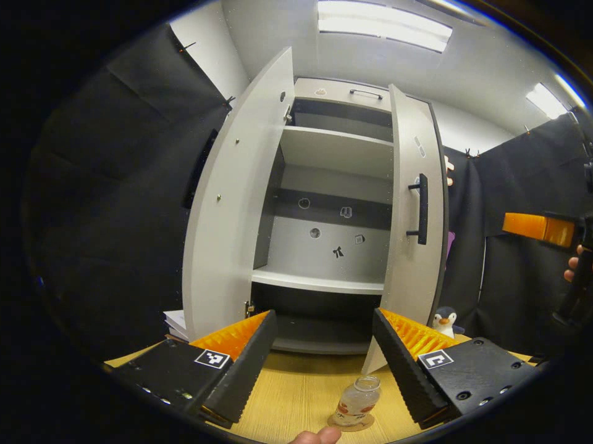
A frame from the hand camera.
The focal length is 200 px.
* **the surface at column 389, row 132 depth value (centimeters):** 59.6
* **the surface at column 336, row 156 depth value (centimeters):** 61.1
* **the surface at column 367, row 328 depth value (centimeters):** 55.2
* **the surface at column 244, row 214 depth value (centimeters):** 33.2
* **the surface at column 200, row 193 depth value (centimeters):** 18.7
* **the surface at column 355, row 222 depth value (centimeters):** 69.2
